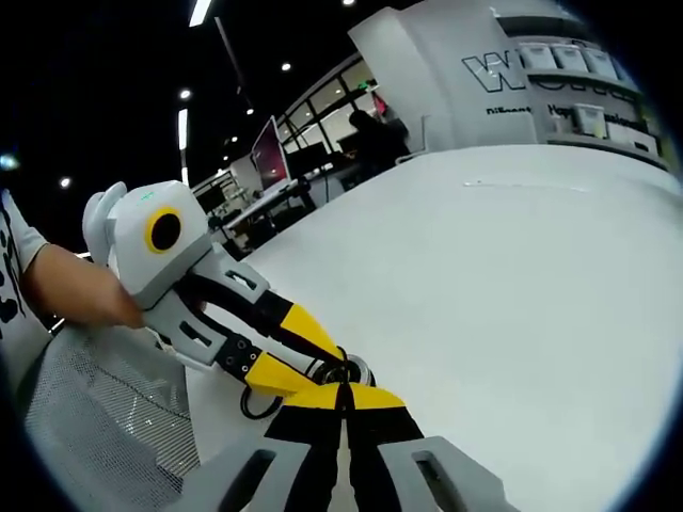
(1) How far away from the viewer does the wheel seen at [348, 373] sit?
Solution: 13.2 cm.
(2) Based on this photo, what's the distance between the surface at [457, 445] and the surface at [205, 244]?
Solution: 20.7 cm.
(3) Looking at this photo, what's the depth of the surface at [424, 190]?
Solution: 45.6 cm.
